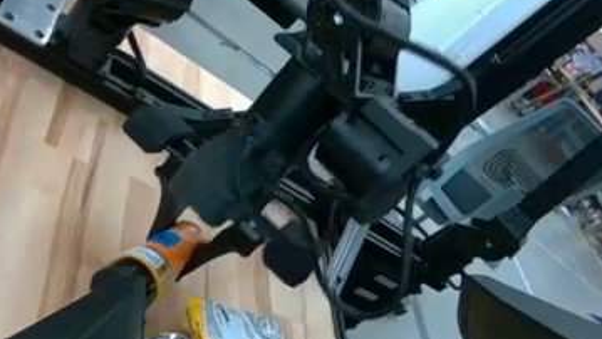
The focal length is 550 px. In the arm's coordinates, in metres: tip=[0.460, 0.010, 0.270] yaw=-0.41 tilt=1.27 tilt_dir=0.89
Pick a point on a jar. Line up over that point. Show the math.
Jar: pixel (165, 250)
Where the gripper would land: below the image
Error right in the image ≈ 0.088 m
Error up in the image ≈ 0.225 m
Image right, in the arm's axes = (cos(yaw), sin(yaw)) = (cos(-0.41), sin(-0.41)) = (0.917, -0.399)
Image up, in the arm's axes = (-sin(yaw), cos(yaw)) = (0.399, 0.917)
Move = error right × image right + error up × image up = 0.088 × (0.917, -0.399) + 0.225 × (0.399, 0.917) = (0.170, 0.171) m
Goal = tip + move = (0.460, 0.010) + (0.170, 0.171) = (0.630, 0.181) m
Distance to move = √(0.170² + 0.171²) = 0.241 m
Lined up to begin with (within 0.02 m)? 0.241 ≥ 0.02, so no
